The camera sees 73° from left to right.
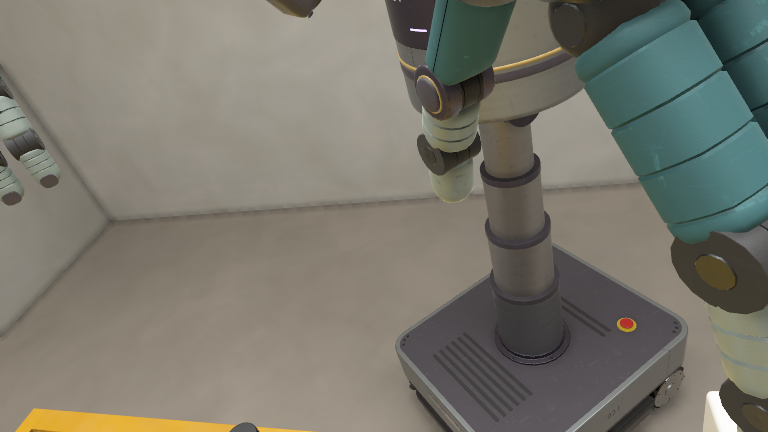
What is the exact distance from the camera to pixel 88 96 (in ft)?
8.615

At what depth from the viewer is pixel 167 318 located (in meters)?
2.333

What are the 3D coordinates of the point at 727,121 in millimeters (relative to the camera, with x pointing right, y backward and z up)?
(89, -135, 25)

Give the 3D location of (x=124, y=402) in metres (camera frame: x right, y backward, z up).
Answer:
(-1.000, -1.998, -0.718)

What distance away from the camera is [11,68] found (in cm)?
262.0

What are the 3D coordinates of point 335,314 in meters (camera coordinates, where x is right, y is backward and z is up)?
(-0.195, -2.088, -0.397)

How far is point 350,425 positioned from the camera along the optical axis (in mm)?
1675

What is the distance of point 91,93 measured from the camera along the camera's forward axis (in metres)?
2.609

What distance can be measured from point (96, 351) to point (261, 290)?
0.761 metres

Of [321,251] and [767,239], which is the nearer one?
[767,239]

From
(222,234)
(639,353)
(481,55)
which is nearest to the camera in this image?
(481,55)

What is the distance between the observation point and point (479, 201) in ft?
7.998

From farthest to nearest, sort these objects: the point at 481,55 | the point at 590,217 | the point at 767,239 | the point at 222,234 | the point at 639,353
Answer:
1. the point at 222,234
2. the point at 590,217
3. the point at 639,353
4. the point at 481,55
5. the point at 767,239

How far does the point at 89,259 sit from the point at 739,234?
3290mm

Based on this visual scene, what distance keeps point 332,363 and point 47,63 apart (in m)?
2.060

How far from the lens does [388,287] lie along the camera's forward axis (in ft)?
7.003

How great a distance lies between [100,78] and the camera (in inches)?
99.91

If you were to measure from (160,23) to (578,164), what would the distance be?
6.342 ft

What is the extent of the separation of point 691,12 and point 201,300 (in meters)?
2.448

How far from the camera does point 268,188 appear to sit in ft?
9.038

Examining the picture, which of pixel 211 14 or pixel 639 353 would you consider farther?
pixel 211 14

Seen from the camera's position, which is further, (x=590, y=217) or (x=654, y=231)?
(x=590, y=217)

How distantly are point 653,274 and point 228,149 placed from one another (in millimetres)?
2002
